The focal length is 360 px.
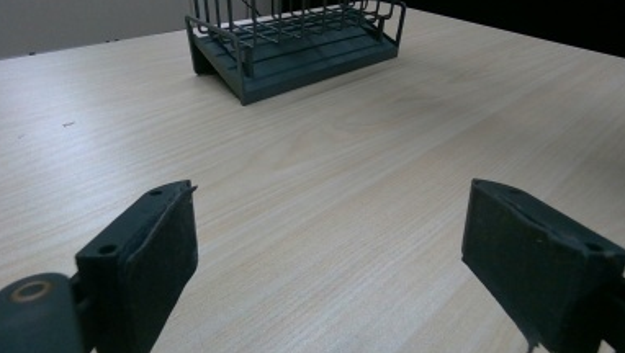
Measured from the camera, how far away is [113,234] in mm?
67

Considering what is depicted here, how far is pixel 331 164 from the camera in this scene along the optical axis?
256 millimetres

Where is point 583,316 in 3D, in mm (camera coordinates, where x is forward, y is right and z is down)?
(68, 51, 26)

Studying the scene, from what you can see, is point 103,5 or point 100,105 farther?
point 103,5

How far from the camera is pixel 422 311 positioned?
16.6 cm

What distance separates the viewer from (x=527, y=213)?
79mm

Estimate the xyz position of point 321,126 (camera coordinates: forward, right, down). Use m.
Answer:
(0.298, 0.007, -0.042)

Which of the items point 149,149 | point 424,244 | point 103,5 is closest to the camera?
point 424,244

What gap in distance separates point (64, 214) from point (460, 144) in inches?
11.06

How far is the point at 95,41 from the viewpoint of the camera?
1.414 m

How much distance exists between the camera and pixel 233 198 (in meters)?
0.221

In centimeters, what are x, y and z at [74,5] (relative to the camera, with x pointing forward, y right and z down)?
(130.1, -90.0, -64.6)

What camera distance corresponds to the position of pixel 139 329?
0.217 feet

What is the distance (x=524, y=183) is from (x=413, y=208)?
9.1cm

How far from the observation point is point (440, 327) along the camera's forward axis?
0.527ft

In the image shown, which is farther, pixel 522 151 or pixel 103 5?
pixel 103 5

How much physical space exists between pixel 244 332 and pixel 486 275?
0.344 ft

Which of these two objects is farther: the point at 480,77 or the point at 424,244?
the point at 480,77

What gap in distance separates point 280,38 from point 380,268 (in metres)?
0.291

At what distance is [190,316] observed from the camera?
0.157 meters

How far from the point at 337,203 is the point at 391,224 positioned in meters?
0.035

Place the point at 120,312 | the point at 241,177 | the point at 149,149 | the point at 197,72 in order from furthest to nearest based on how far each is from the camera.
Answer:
the point at 197,72, the point at 149,149, the point at 241,177, the point at 120,312

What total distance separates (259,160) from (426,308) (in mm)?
146
